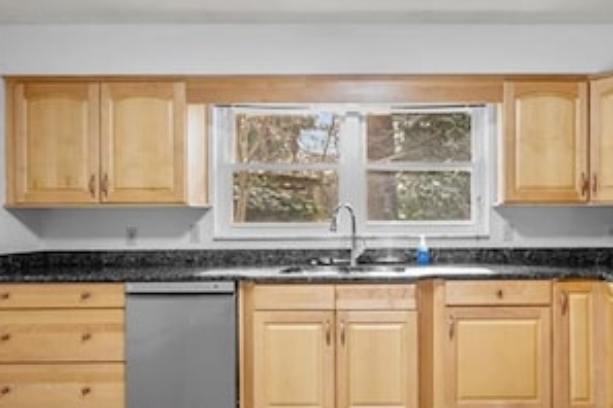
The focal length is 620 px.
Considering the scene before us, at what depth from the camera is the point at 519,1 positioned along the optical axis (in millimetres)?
3271

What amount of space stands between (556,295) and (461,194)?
1.00 m

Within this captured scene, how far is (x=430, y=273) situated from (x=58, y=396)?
2.18 m

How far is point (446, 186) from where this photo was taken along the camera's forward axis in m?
4.01

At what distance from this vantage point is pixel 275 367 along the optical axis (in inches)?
137

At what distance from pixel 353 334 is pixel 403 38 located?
182 centimetres

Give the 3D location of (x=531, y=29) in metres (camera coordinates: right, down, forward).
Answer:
(1.39, -1.08, 3.69)

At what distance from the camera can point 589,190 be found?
11.3ft

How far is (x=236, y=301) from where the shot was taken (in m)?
3.59

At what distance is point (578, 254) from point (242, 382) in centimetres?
218

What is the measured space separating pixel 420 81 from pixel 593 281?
5.13 feet

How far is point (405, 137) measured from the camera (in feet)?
13.3

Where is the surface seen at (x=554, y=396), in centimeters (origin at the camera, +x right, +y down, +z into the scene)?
(137, 107, 324)

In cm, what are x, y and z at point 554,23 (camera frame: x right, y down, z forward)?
(152, -111, 364)

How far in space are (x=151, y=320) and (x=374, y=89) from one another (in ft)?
6.04

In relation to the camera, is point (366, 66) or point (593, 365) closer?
point (593, 365)

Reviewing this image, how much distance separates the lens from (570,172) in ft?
11.5

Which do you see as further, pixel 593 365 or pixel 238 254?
pixel 238 254

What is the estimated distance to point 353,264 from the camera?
12.7 ft

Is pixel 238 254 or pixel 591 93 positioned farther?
pixel 238 254

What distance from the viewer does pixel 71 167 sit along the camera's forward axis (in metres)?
4.07
